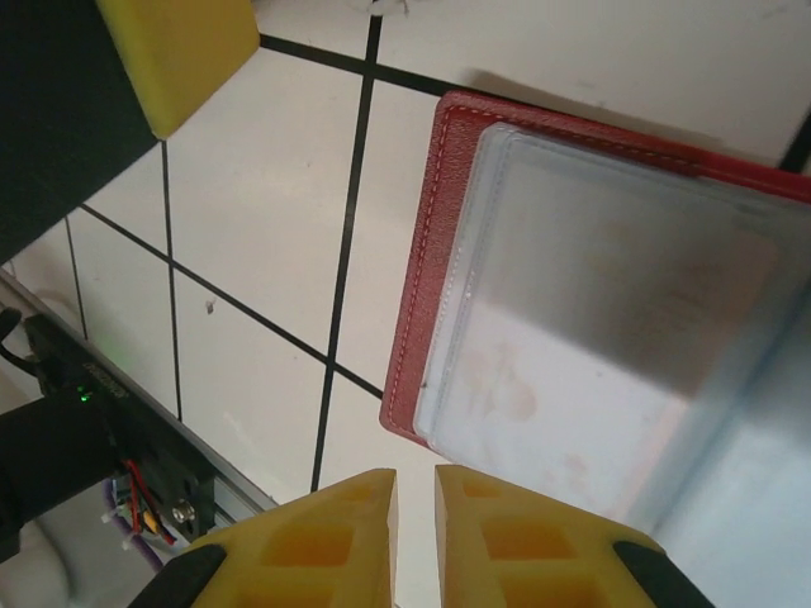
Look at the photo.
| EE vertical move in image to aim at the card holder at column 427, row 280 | up |
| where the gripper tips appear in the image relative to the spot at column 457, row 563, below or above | above |
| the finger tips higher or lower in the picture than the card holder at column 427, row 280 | lower |
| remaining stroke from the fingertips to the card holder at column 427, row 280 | 59 millimeters |
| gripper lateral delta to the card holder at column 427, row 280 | 4 millimeters right |
